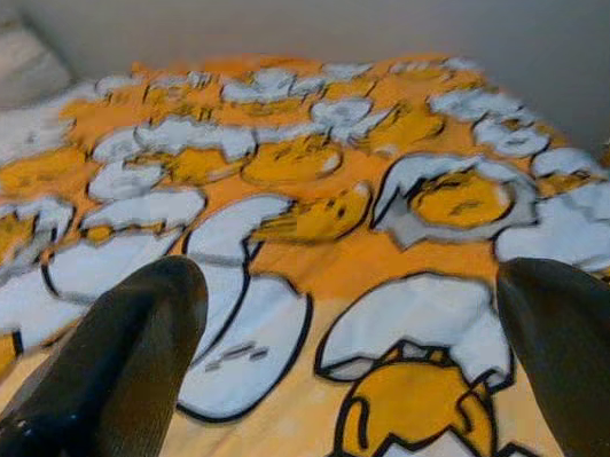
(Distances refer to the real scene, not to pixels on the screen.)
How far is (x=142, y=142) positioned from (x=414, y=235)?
493 mm

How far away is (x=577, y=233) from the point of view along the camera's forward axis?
1.407ft

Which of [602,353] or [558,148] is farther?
[558,148]

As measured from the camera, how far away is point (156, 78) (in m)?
1.04

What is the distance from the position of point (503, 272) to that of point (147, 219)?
48.9cm

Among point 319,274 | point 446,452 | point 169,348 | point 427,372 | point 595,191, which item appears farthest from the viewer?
point 595,191

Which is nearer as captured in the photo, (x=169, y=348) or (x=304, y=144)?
(x=169, y=348)

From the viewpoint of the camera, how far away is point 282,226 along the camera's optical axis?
0.48 m

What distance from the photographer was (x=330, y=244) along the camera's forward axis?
0.45 meters

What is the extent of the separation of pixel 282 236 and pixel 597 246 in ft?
0.95

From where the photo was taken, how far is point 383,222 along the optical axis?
47.5 centimetres

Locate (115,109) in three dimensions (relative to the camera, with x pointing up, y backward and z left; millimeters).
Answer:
(227, -894, 361)

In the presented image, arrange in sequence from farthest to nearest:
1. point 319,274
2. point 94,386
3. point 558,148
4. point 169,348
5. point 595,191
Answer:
point 558,148, point 595,191, point 319,274, point 169,348, point 94,386

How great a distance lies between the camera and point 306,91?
2.941 ft

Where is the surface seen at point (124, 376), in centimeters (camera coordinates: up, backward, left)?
(-2.0, -6.4, 2.5)

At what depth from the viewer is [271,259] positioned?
0.43 m

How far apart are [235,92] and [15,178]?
417 millimetres

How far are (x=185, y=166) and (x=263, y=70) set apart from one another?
465mm

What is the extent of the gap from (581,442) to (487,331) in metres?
0.28

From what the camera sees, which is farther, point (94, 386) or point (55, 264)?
point (55, 264)

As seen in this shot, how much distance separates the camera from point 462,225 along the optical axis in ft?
1.50

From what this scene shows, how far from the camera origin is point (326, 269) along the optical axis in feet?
1.37

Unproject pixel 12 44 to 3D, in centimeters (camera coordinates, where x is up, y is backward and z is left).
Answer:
(39.1, -100.3, 62.1)
